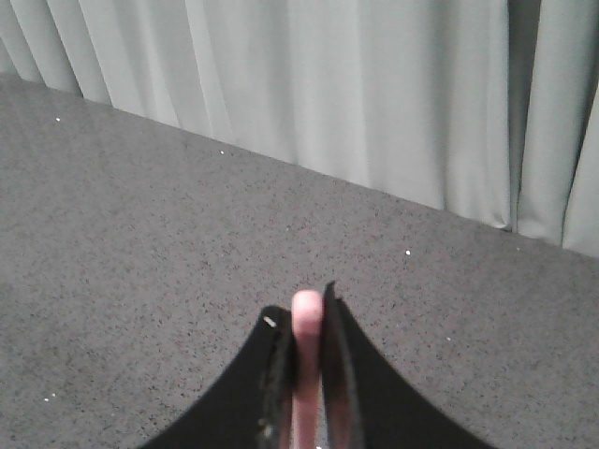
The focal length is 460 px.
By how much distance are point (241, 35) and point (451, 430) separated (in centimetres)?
67.5

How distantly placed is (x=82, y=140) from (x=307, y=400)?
88.2cm

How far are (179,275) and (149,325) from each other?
0.079 metres

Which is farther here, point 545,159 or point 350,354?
point 545,159

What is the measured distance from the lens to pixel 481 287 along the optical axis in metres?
0.533

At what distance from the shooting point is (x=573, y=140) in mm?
497

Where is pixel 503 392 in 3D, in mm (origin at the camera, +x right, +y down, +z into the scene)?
(193, 167, 433)

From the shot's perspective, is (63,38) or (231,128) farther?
(63,38)

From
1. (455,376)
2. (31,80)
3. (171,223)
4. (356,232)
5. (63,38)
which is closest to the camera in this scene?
(455,376)

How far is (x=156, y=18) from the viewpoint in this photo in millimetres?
755

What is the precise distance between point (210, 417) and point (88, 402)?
0.456 m

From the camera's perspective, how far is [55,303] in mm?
557

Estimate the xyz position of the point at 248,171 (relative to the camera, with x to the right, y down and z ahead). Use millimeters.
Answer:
(-79, -69, 755)

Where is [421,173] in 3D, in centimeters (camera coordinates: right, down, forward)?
(17.2, -5.5, 63.4)

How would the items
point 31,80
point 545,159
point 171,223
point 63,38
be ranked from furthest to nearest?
point 31,80 → point 63,38 → point 171,223 → point 545,159

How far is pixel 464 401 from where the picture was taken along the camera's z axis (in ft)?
1.406

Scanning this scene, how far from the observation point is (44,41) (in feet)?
3.263

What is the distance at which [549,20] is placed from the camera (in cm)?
43.4

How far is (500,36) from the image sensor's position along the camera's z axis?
460 millimetres

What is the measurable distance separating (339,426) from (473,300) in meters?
0.482

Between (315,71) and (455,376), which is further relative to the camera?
(315,71)

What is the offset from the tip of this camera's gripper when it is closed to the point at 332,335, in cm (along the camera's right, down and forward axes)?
(0.5, -0.7, -2.1)

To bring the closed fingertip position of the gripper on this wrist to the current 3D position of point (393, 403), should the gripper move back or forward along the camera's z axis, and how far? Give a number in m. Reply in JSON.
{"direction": "back", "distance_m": 0.045}

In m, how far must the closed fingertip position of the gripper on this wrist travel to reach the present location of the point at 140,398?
0.399

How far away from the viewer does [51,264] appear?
2.010 ft

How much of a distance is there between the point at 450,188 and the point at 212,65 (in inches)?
16.18

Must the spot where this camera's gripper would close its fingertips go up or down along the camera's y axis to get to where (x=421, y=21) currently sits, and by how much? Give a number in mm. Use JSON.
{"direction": "up", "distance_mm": 246}
